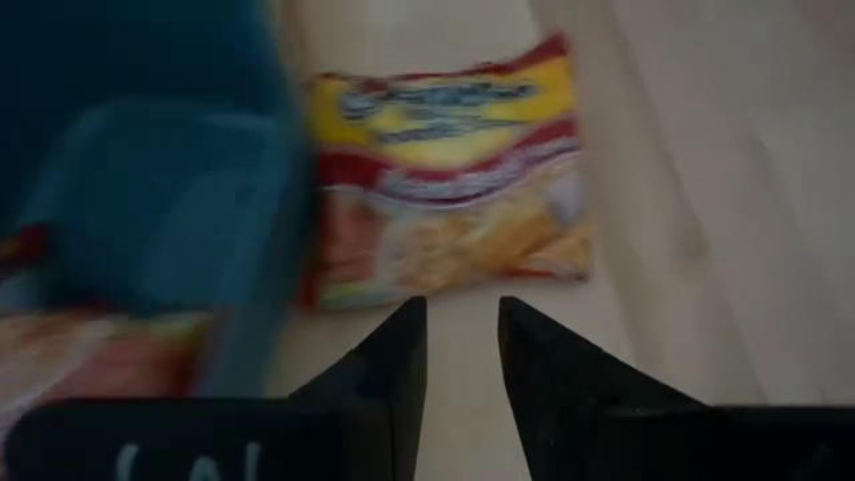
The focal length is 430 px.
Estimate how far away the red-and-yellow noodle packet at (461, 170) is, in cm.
21.1
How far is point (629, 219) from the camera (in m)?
0.21
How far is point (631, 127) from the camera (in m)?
0.22
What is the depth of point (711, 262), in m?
0.20
